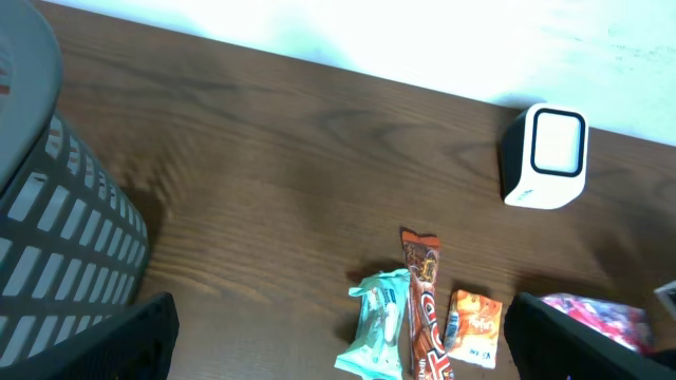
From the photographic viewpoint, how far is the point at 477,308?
0.389m

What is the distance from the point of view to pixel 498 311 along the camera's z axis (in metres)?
0.390

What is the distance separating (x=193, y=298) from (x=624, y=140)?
67.6 centimetres

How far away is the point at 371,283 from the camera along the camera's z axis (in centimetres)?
39.7

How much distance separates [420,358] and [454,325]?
0.053 metres

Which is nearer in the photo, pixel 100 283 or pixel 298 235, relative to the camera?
pixel 100 283

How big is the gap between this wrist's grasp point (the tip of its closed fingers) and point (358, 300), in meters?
0.328

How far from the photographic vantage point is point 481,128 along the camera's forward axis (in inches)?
20.54

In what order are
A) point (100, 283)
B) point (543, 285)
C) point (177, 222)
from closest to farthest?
1. point (100, 283)
2. point (177, 222)
3. point (543, 285)

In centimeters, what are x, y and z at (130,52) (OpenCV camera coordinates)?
(-30.4, -20.1, 49.2)

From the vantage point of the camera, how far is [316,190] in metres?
0.452

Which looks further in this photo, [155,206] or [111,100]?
[111,100]

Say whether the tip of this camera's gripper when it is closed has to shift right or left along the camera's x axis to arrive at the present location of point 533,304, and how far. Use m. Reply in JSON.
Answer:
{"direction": "right", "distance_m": 0.049}

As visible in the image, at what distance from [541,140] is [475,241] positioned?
15.1 cm

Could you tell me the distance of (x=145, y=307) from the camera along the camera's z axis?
0.279 ft

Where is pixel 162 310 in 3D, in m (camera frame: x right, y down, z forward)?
(-0.048, 0.033, 0.092)

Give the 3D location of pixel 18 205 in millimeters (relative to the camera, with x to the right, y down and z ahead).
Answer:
(-164, 7, 172)

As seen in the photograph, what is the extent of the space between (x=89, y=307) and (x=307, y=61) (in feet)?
1.362

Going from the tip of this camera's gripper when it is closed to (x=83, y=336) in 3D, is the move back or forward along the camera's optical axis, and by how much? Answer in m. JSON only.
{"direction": "back", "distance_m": 0.026}

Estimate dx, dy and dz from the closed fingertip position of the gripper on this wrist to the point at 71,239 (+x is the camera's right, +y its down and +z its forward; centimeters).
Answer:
(-17.8, -0.1, 13.0)

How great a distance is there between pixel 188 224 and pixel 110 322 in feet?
1.200

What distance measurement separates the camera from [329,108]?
0.500 metres

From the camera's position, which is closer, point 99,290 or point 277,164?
point 99,290

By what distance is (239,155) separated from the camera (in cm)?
45.5

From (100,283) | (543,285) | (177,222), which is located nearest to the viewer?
(100,283)

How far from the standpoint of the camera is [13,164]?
142mm

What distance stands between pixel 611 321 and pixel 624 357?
0.418 m
